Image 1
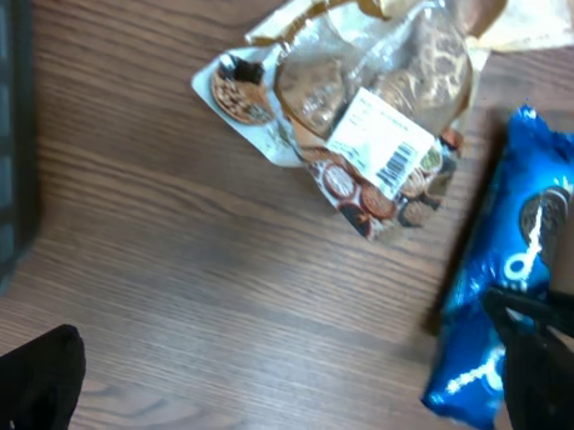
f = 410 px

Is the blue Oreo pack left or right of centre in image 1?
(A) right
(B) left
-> (A) right
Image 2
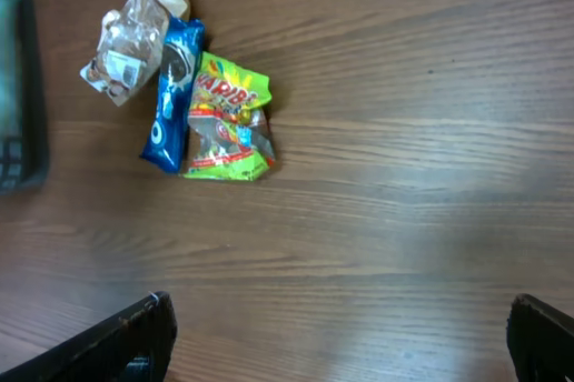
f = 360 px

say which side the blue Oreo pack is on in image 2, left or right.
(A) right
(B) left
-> (B) left
